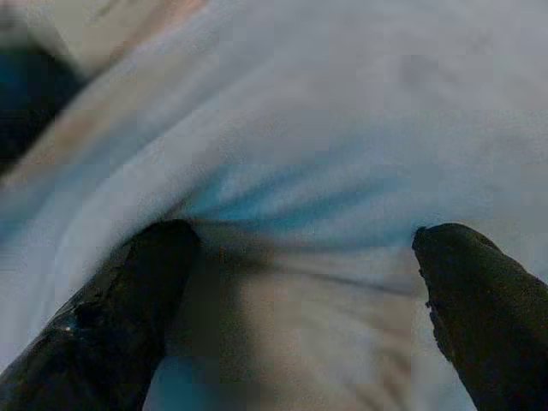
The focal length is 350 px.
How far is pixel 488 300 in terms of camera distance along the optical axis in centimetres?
6.9

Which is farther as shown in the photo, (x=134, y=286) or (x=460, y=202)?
(x=460, y=202)

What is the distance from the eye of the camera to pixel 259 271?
10.3cm

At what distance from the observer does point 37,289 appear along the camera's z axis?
0.09 m

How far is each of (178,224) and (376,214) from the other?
2.11 inches

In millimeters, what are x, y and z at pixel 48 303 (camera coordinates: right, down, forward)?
(-55, 25, 86)

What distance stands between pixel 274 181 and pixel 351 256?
0.108 feet

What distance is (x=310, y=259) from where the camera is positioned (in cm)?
10.3

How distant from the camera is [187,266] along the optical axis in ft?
0.28

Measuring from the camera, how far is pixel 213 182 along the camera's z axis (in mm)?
88

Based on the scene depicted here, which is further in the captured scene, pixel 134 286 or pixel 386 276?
pixel 386 276

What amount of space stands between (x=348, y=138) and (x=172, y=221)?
0.166 feet

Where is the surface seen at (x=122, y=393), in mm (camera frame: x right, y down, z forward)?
(-26, 34, 61)

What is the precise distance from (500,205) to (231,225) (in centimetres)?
7.9

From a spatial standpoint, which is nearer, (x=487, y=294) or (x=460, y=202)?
(x=487, y=294)

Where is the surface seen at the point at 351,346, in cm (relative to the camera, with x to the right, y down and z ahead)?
(2.3, 4.2, 10.3)

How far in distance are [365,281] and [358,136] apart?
0.140 feet

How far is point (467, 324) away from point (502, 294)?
0.034ft

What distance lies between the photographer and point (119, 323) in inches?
2.48

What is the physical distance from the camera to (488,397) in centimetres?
6.5

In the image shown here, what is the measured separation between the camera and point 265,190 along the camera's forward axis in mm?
91
